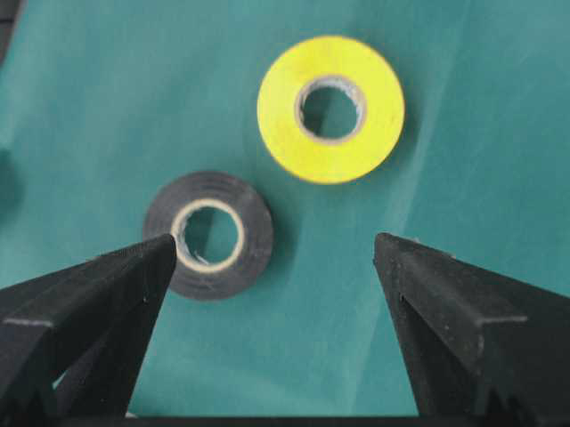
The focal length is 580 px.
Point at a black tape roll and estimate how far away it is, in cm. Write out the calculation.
Pixel: (199, 280)
Edge pixels: (181, 177), (241, 290)
Span in pixels = √((241 − 181)² + (290 − 177)²) = 128 px
Real span ≈ 6.3 cm
Distance from the camera = focal length × real span / span in pixels = 580 × 6.3 / 128 = 28.5 cm
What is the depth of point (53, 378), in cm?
8.9
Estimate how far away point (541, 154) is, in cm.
29.4
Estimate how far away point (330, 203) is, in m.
0.298
